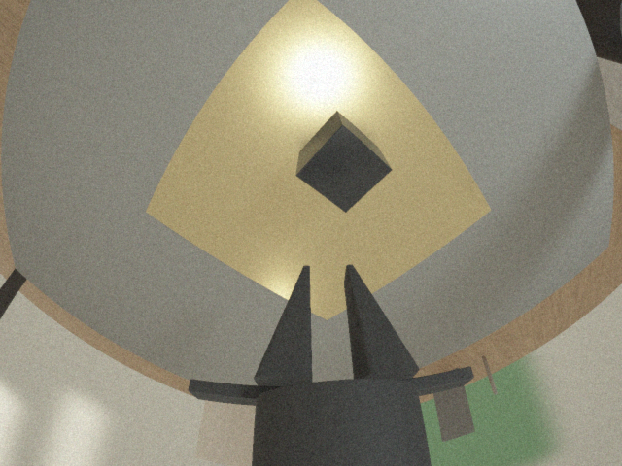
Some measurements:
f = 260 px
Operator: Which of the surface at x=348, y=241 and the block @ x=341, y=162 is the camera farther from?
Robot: the surface at x=348, y=241
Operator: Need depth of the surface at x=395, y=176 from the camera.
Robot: 21 cm
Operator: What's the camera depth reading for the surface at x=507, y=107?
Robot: 16 cm
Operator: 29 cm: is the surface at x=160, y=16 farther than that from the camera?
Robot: nope
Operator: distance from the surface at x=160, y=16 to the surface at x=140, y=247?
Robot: 25 cm
